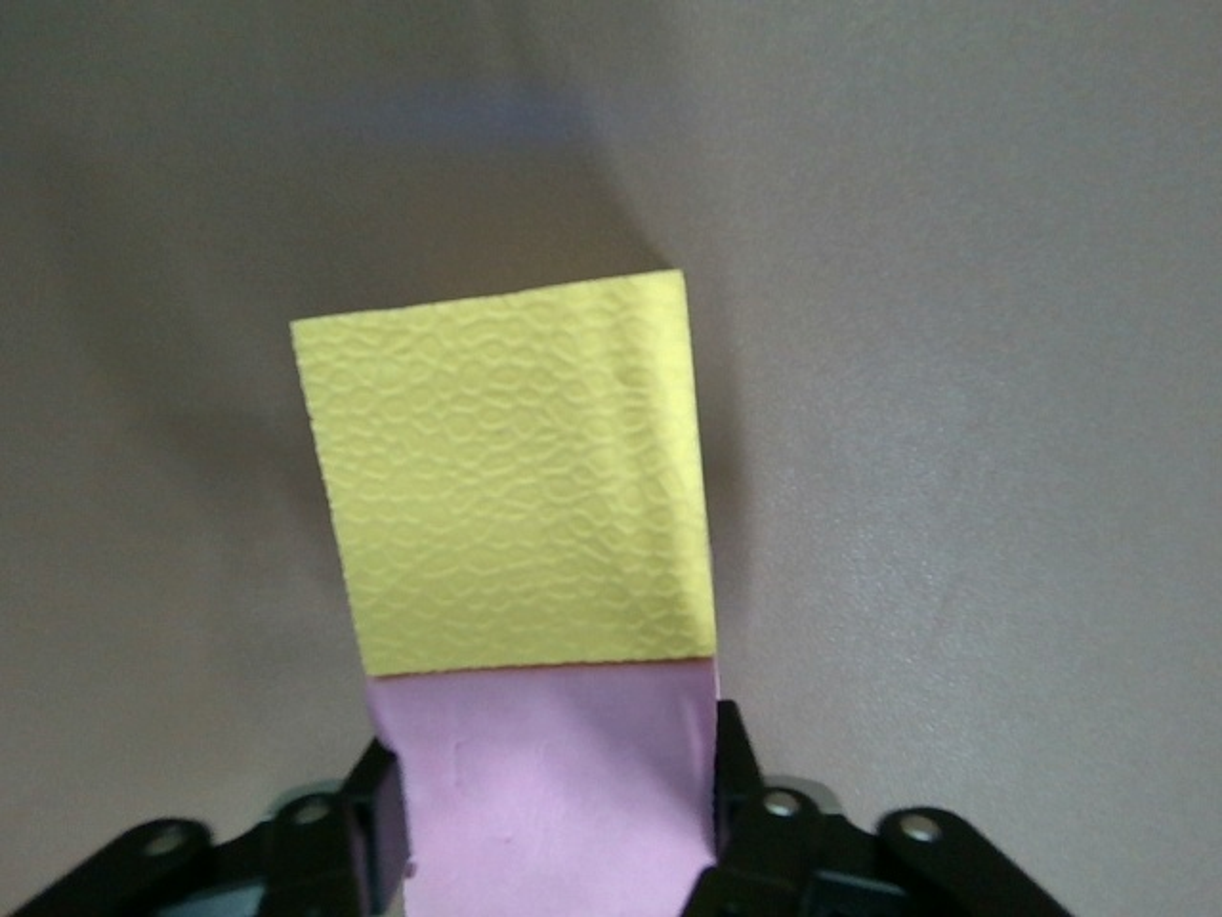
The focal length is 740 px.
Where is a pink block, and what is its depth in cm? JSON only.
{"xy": [558, 782], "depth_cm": 12.5}
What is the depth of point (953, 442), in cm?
16.8
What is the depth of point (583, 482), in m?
0.112
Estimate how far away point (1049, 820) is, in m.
0.188
